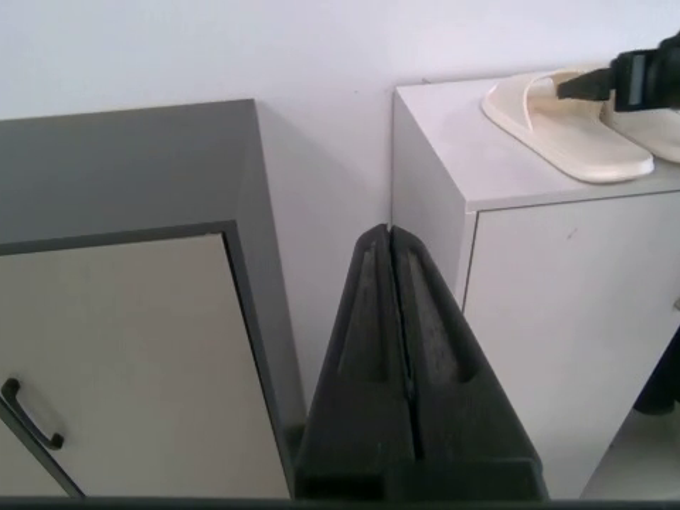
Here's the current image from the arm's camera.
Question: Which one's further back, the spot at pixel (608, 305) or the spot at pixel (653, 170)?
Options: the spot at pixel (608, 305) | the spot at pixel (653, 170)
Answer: the spot at pixel (608, 305)

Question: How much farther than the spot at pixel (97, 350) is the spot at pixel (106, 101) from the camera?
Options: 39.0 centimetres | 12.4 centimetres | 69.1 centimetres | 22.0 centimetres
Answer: 12.4 centimetres

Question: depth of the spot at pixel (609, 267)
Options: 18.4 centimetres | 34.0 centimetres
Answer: 34.0 centimetres

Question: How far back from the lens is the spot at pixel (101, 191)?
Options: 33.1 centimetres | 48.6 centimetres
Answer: 33.1 centimetres

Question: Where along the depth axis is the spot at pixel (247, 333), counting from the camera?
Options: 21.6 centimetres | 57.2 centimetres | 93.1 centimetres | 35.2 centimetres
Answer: 35.2 centimetres

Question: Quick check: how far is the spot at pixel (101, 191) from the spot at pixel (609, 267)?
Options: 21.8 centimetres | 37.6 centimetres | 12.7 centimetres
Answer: 37.6 centimetres

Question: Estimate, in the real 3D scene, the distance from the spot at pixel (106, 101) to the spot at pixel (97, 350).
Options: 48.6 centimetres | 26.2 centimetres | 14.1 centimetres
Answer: 26.2 centimetres

